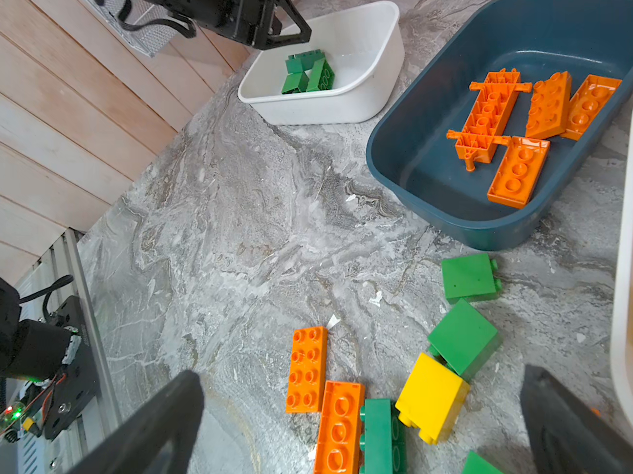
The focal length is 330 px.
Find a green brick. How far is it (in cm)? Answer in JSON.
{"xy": [470, 282], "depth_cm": 25.9}
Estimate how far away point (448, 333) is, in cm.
23.2
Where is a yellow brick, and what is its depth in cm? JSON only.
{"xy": [434, 392], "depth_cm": 21.7}
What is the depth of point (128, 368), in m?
0.392
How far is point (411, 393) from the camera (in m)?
0.223
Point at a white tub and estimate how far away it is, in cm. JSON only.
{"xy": [356, 36], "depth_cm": 50.0}
